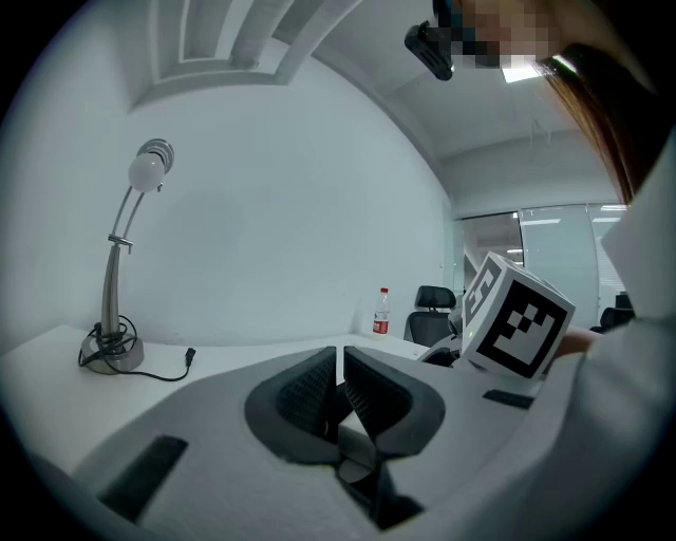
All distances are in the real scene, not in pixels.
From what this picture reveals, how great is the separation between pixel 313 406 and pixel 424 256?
1349 mm

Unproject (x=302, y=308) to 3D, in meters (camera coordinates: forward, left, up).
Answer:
(0.555, 0.131, -0.138)

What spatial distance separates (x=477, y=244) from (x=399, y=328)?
5.394 m

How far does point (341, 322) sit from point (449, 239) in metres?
1.831

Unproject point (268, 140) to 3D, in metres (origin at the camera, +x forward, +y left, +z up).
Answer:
(0.464, 0.259, 0.478)

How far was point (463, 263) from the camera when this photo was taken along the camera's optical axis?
77.78 inches

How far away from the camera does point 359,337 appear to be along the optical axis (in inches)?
25.71

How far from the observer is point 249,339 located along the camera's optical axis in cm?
43.7

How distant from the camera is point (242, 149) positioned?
1.350 ft

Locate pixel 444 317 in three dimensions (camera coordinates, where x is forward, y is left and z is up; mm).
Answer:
(1043, -785, -360)

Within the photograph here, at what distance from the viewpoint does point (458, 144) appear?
5.967 feet

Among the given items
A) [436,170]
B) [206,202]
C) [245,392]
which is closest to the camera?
[245,392]

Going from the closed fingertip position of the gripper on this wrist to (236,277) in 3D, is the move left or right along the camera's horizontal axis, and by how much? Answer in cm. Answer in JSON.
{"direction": "left", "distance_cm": 31.2}

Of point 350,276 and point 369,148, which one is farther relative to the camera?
point 369,148

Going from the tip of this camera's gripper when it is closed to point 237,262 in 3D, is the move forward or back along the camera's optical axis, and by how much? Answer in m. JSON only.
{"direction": "forward", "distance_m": 0.315}

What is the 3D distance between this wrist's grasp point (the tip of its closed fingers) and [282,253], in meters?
0.461

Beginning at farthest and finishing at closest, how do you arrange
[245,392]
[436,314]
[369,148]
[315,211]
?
[436,314] > [369,148] > [315,211] > [245,392]

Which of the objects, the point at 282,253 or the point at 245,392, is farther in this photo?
the point at 282,253

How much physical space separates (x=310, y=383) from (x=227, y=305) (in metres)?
0.457

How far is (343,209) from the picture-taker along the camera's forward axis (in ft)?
2.232

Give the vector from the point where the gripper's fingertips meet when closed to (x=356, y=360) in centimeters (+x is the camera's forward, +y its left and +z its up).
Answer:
(-2.4, -0.2, 0.0)

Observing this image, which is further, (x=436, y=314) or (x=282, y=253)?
(x=436, y=314)

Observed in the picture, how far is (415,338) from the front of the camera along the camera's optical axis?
975 mm

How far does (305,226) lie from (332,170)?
0.306 meters

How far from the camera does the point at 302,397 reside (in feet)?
0.213

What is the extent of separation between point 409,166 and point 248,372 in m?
1.541

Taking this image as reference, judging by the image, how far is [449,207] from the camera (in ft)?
6.120
